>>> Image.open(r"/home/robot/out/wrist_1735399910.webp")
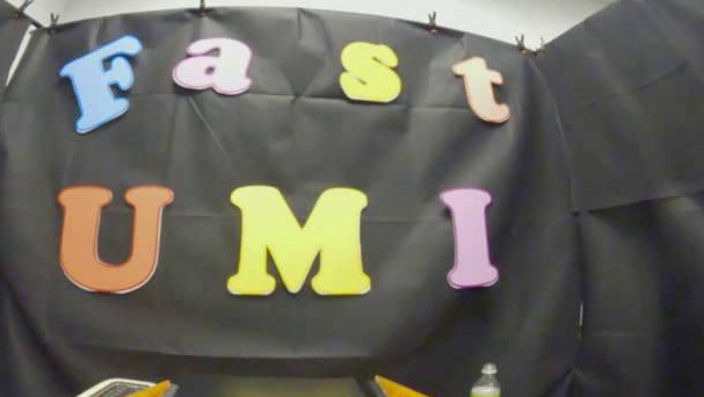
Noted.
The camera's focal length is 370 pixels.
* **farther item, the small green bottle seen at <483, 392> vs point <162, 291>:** point <162, 291>
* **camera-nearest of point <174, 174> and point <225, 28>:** point <174, 174>
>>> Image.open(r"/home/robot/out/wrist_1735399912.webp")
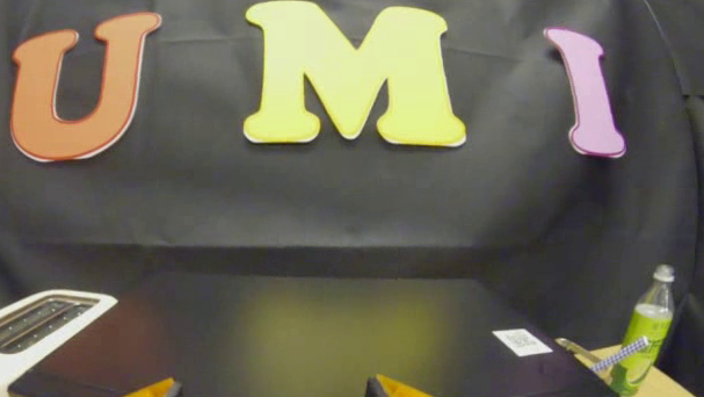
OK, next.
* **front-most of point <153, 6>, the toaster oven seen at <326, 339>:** toaster oven seen at <326, 339>
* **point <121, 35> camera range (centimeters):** 50
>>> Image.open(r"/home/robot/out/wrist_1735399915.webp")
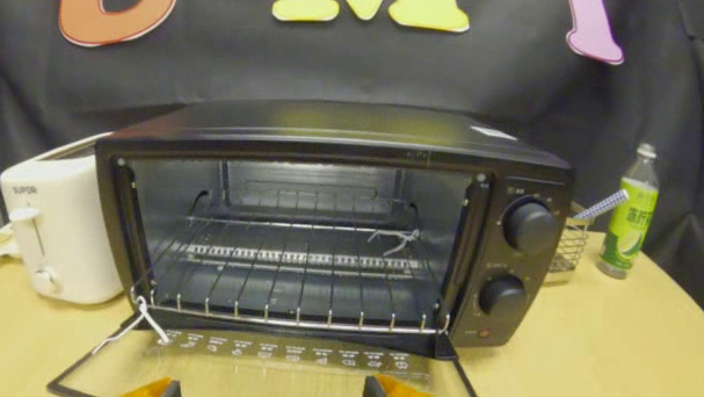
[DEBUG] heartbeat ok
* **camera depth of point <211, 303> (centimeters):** 26
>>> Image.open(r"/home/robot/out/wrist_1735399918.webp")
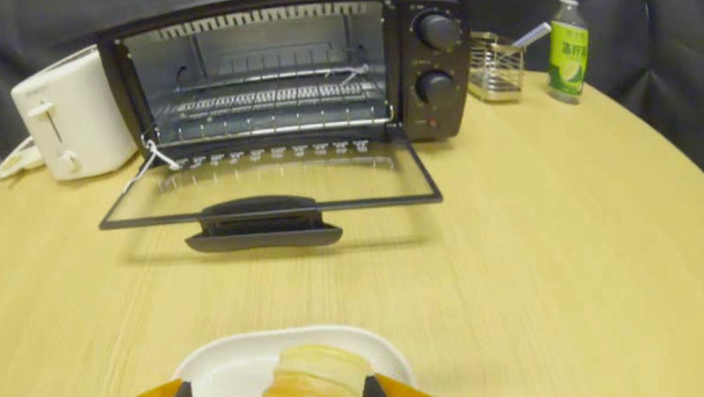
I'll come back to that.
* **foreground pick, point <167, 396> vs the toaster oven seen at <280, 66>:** point <167, 396>
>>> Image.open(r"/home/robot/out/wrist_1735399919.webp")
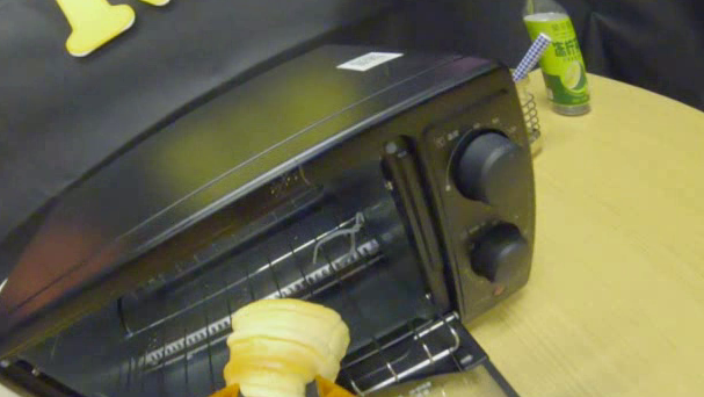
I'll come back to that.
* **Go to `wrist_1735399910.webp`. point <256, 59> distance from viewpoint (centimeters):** 104
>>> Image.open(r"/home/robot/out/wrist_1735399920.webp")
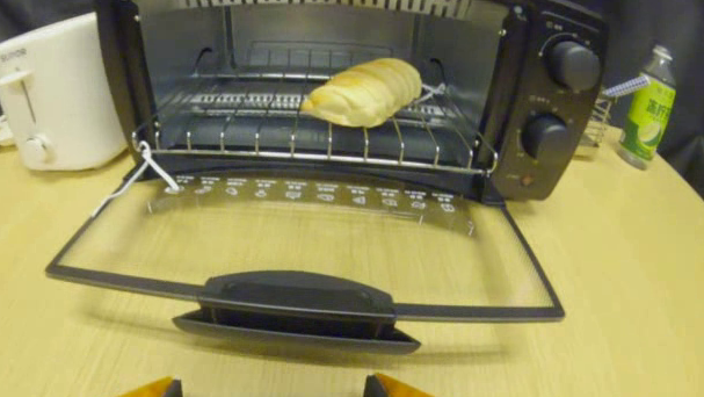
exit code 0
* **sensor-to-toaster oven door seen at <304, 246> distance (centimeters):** 21
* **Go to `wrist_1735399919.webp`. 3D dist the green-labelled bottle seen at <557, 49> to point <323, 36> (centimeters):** 33
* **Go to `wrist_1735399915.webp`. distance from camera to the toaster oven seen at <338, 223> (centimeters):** 41
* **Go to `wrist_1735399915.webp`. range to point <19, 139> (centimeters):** 56
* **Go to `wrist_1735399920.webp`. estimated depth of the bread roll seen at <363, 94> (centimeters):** 23
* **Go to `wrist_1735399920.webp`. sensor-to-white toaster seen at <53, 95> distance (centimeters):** 21
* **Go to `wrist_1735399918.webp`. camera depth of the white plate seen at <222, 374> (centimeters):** 18
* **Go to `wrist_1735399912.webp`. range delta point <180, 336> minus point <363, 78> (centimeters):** -36
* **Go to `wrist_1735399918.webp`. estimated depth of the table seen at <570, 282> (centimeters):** 24
